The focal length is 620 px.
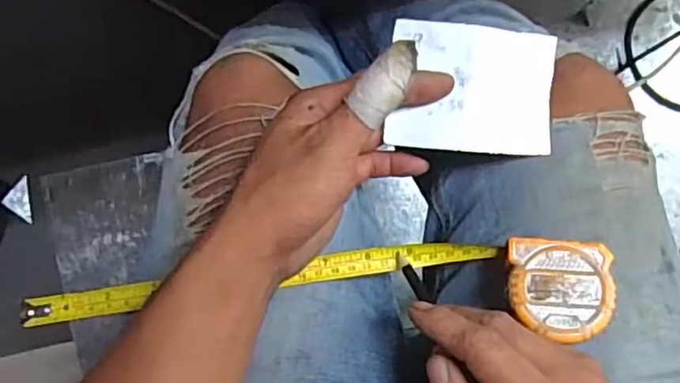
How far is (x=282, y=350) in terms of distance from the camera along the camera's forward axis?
343mm

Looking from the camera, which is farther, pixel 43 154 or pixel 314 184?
pixel 43 154

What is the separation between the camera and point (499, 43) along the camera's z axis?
369 millimetres

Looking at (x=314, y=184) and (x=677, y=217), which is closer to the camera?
(x=314, y=184)

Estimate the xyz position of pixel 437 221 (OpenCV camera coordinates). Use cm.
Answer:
(6.9, 2.2, 43.7)

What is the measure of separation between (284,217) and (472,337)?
0.11 metres

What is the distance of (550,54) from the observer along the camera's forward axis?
1.235 feet

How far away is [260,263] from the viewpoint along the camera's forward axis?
312 millimetres

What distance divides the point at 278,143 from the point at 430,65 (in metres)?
0.11

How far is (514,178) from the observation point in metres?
0.39

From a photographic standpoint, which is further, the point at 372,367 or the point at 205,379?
the point at 372,367

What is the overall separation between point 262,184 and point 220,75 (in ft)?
0.41

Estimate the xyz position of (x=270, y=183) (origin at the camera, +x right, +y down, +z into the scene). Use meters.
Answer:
(-0.034, -0.004, 0.303)

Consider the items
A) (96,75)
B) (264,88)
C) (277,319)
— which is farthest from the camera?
(96,75)

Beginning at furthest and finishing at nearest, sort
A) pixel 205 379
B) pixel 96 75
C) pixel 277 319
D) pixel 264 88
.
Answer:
pixel 96 75, pixel 264 88, pixel 277 319, pixel 205 379

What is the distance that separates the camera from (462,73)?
36.7 centimetres

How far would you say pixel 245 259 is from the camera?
306 millimetres

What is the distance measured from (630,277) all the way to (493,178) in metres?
0.10

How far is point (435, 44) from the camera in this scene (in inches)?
14.28

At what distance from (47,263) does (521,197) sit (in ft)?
2.35

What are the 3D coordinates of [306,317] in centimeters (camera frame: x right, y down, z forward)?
(-1.9, 7.3, 35.4)

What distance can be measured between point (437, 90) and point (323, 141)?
93 millimetres

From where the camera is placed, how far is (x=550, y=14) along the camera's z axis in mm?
881
